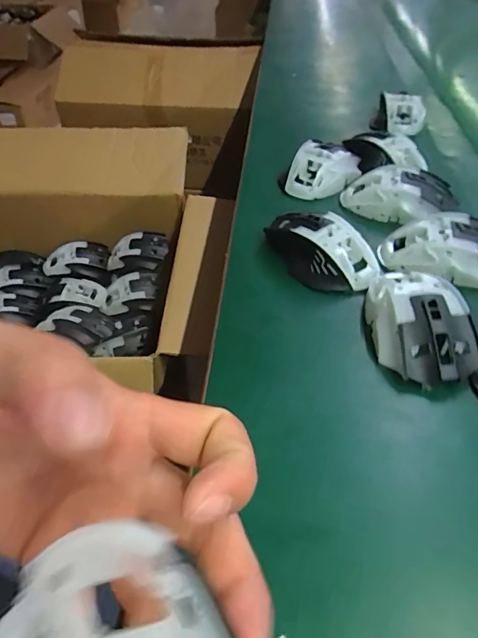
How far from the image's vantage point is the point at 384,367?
32.5 centimetres

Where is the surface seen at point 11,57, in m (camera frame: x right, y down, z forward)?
(-1.092, -1.256, 2.119)

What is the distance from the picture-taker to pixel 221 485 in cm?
13.7

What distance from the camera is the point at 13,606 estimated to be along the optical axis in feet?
0.34

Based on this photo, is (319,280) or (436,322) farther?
(319,280)

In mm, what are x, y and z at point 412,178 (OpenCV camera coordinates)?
(174, -141, 443)

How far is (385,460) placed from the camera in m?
0.28

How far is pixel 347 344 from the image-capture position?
0.35 m

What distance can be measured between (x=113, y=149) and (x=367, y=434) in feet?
2.50

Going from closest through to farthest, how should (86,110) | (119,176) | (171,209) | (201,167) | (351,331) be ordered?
(351,331) → (171,209) → (119,176) → (86,110) → (201,167)

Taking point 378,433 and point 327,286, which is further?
point 327,286

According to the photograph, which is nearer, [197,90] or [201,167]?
[201,167]

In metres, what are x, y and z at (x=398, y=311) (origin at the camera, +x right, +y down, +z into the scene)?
(0.117, -0.005, 0.324)

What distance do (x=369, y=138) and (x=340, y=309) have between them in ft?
0.86

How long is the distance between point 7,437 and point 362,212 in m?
0.40

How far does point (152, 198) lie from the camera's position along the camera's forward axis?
0.74 m

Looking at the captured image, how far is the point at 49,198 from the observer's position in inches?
29.60

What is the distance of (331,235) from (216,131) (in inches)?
29.37

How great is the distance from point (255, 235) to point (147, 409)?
0.30 meters

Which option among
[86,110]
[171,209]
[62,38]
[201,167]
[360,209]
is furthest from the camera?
[62,38]

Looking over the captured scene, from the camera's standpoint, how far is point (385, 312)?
33.8 cm

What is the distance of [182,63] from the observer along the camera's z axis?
1221mm

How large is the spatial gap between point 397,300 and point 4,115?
221.7 cm
